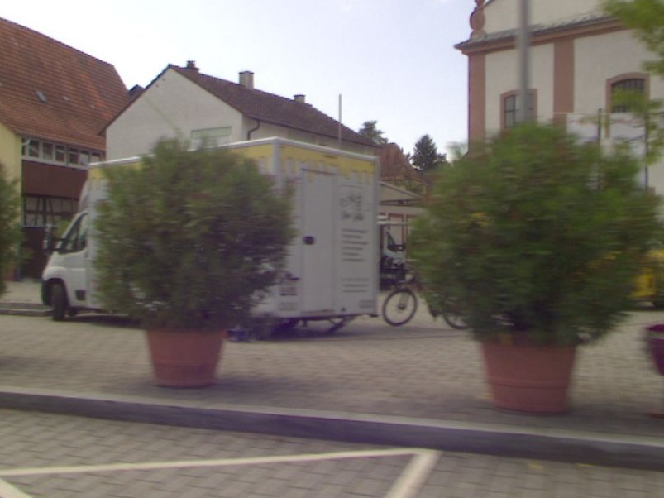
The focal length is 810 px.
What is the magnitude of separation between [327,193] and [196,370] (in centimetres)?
579

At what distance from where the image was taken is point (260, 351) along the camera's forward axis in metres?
10.1

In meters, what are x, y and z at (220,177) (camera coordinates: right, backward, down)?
(-0.94, -6.76, -0.58)

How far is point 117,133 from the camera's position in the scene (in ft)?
107

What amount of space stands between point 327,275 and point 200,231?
5.42 m

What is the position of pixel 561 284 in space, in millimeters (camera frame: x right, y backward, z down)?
(1731, -6310, 263)

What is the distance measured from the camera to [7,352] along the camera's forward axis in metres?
9.34

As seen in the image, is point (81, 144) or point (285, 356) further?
point (81, 144)

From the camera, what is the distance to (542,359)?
5869mm

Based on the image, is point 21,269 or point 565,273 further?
point 21,269

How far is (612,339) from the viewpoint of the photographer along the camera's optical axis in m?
6.04

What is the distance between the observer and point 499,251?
6089mm

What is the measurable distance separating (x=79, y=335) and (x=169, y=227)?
5964mm

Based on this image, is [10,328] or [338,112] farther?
[338,112]

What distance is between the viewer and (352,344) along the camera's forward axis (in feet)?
37.5

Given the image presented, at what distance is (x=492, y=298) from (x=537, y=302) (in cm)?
65

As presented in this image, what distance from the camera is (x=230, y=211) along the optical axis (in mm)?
6608

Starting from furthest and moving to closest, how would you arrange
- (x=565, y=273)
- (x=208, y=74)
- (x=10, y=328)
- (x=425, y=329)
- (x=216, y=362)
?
1. (x=208, y=74)
2. (x=425, y=329)
3. (x=10, y=328)
4. (x=216, y=362)
5. (x=565, y=273)

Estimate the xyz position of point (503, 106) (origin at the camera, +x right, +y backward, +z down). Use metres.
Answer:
(8.49, -40.84, -6.82)

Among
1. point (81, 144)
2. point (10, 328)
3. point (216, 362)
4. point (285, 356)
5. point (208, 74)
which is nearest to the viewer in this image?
point (216, 362)

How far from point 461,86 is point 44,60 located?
71.6 feet

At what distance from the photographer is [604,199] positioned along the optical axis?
5.63m

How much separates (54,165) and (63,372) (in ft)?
97.0
